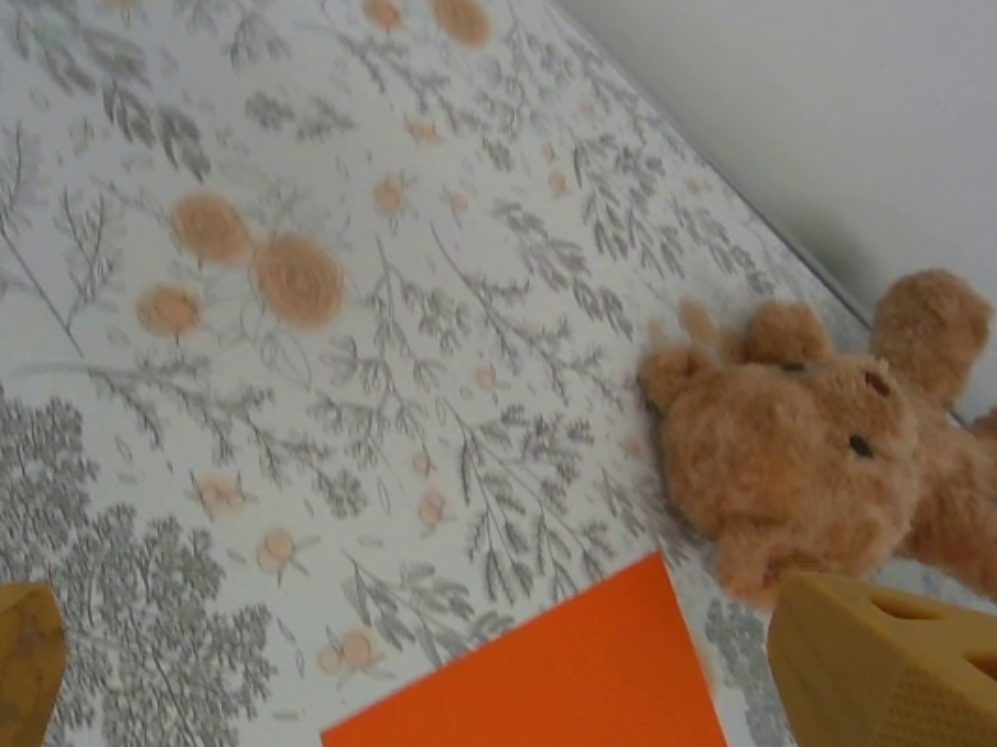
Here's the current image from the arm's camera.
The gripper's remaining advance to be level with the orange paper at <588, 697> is 15.1 cm.
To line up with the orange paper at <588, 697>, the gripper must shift right.
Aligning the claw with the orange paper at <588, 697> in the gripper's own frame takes 7.8 cm right and 20.3 cm down.
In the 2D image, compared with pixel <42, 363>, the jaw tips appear lower.
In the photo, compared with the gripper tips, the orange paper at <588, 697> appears lower.
